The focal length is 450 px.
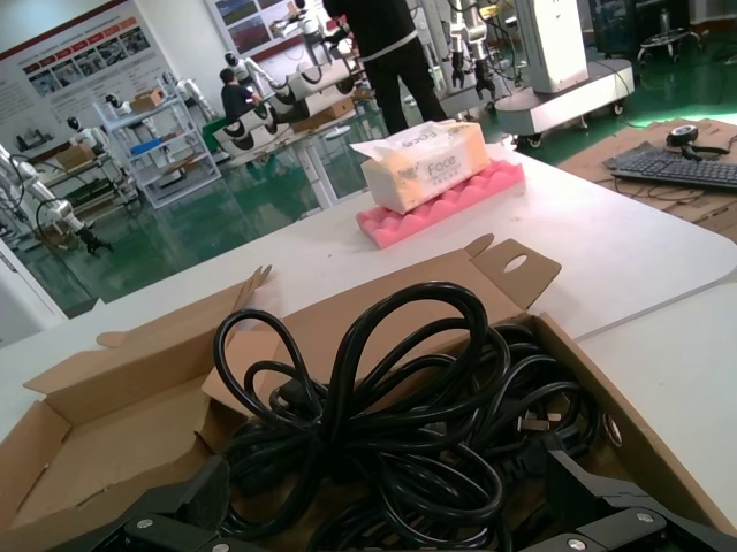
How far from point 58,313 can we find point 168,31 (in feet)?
16.737

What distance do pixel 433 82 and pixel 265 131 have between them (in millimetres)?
1305

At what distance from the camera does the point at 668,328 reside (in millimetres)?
332

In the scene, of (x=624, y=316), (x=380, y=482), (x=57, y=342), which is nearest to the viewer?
(x=380, y=482)

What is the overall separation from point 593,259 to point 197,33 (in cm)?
680.2

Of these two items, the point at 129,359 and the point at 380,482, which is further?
the point at 129,359

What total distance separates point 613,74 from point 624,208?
8.370 feet

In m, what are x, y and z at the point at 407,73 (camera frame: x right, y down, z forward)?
(0.219, -1.242, 2.709)

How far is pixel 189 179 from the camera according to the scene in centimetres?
598.2

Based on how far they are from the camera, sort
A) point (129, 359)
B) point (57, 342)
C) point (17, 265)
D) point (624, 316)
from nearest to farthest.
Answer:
point (624, 316) → point (129, 359) → point (57, 342) → point (17, 265)

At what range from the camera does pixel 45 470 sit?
47.4 cm

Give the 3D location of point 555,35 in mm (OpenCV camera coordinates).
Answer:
(1015, -1340, 2453)

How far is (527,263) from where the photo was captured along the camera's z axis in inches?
15.96

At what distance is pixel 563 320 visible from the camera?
0.381 meters

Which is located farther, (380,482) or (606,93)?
(606,93)

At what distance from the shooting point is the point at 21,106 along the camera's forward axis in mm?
5691

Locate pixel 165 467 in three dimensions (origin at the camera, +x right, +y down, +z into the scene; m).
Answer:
(-0.159, 0.146, 0.346)

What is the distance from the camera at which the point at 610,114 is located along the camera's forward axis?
9.005 feet

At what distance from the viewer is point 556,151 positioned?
2504 millimetres

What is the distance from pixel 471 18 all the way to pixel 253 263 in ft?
8.166

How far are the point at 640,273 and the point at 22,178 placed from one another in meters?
2.978

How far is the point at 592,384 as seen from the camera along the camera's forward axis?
0.271 meters

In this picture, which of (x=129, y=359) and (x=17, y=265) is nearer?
(x=129, y=359)
